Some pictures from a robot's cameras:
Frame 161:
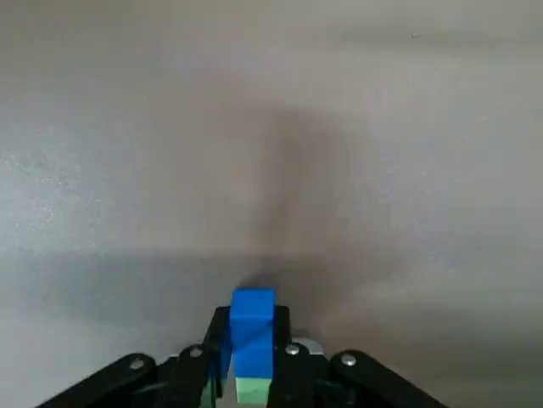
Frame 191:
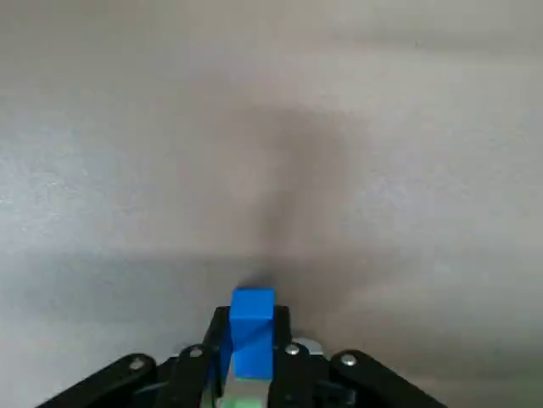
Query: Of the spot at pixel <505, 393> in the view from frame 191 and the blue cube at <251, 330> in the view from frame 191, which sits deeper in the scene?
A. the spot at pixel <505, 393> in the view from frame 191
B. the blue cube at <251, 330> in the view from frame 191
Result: A.
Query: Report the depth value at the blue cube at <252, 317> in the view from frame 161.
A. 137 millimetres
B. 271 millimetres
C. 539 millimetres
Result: A.
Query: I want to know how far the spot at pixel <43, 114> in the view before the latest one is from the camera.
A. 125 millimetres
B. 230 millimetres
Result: A.
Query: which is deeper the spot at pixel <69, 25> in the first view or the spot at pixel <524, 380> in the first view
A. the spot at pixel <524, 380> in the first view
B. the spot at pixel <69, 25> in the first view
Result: A.
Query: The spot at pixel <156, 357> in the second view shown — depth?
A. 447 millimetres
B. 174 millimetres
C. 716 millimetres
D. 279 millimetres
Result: B.
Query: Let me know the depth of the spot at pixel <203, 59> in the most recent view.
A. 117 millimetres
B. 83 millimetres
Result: A.
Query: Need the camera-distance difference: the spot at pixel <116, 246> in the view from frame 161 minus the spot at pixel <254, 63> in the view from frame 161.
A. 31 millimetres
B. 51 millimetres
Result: A.
